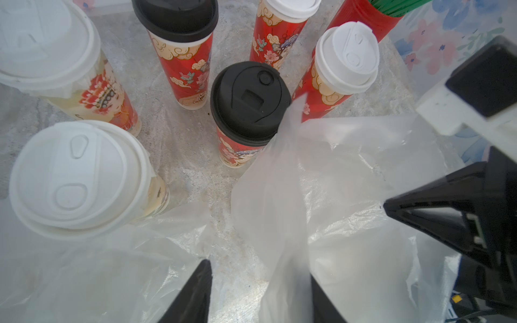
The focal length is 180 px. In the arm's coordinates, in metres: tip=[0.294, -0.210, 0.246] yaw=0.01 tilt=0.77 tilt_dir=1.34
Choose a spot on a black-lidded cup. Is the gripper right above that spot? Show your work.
Black-lidded cup: pixel (250, 100)
Going straight down, the gripper lands at: (225, 233)
Offset right in the image ≈ 0.007 m
Offset up in the image ≈ 0.127 m
Image right, in the arm's axes = (cos(yaw), sin(yaw)) = (cos(0.01), sin(0.01)) = (1.000, 0.010)
Image up, in the arm's axes = (-sin(yaw), cos(yaw)) = (-0.010, 1.000)
Move = offset right × image right + offset up × image up = 0.007 × (1.000, 0.010) + 0.127 × (-0.010, 1.000) = (0.006, 0.127) m
Target = tip + move = (0.294, -0.210) + (0.006, 0.127) = (0.300, -0.083) m
Length of the move = √(0.006² + 0.127²) = 0.127 m
Lined up (within 0.02 m)? 0.127 ≥ 0.02, so no
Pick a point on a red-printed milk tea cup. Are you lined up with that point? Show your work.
Red-printed milk tea cup: pixel (342, 73)
Going straight down, the gripper lands at: (225, 233)
Offset right in the image ≈ 0.125 m
Offset up in the image ≈ 0.184 m
Image right, in the arm's axes = (cos(yaw), sin(yaw)) = (cos(0.01), sin(0.01)) = (1.000, 0.010)
Image up, in the arm's axes = (-sin(yaw), cos(yaw)) = (-0.010, 1.000)
Move = offset right × image right + offset up × image up = 0.125 × (1.000, 0.010) + 0.184 × (-0.010, 1.000) = (0.123, 0.185) m
Target = tip + move = (0.294, -0.210) + (0.123, 0.185) = (0.417, -0.025) m
Length of the move = √(0.123² + 0.185²) = 0.222 m
Lined up (within 0.02 m)? 0.222 ≥ 0.02, so no
